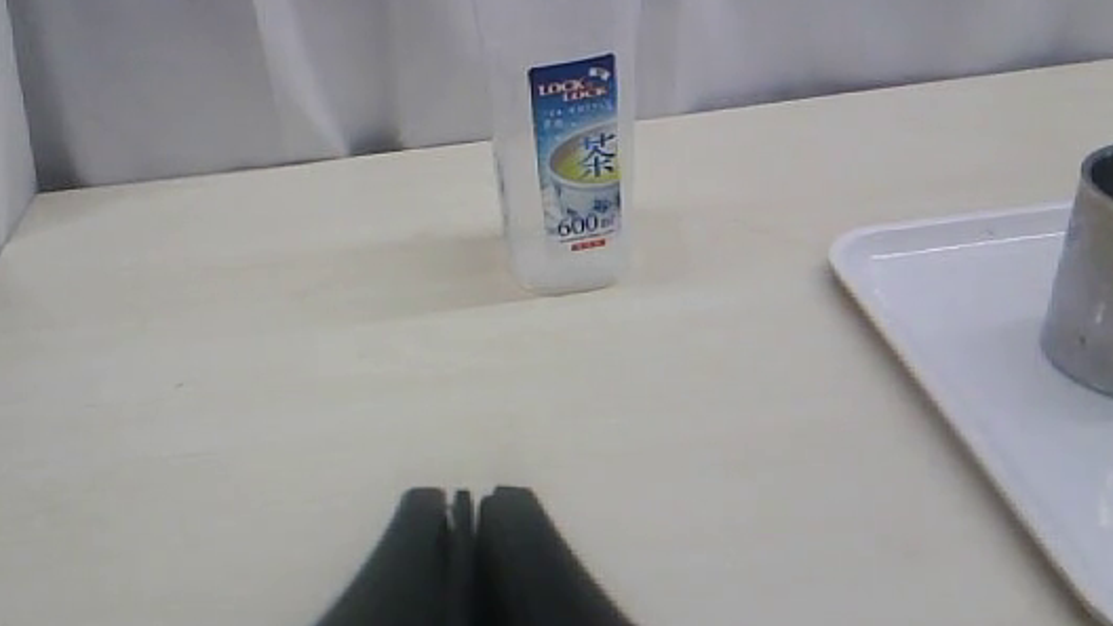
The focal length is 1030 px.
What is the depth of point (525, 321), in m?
0.494
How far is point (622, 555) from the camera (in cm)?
36.2
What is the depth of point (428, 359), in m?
0.475
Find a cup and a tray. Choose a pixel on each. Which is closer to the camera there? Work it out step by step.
Cup: pixel (1103, 327), depth ≈ 40.1 cm
Tray: pixel (953, 291), depth ≈ 47.6 cm
Comparison: 40.1 < 47.6
Answer: cup
